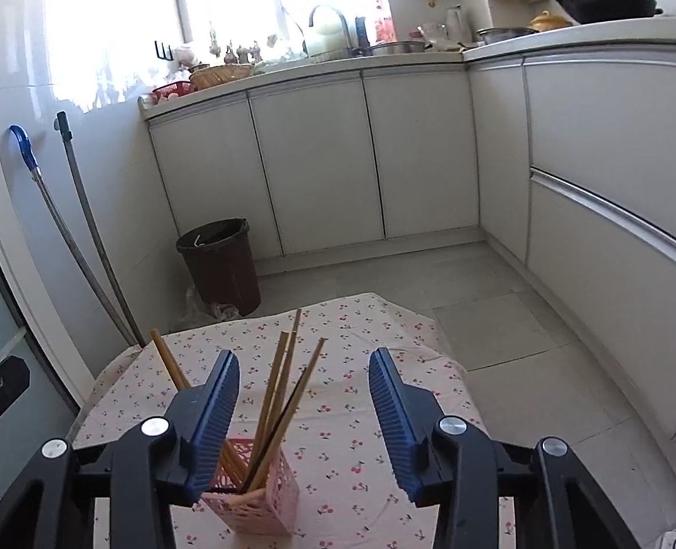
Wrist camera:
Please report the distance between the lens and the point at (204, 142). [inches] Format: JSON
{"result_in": 45.5}

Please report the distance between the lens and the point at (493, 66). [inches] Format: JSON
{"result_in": 35.3}

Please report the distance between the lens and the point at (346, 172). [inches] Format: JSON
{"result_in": 49.0}

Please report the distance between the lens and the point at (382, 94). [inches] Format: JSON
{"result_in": 44.1}

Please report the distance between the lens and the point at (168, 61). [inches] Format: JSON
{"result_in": 51.4}

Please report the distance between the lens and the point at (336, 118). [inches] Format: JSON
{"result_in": 45.3}

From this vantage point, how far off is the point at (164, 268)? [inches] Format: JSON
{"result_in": 45.5}

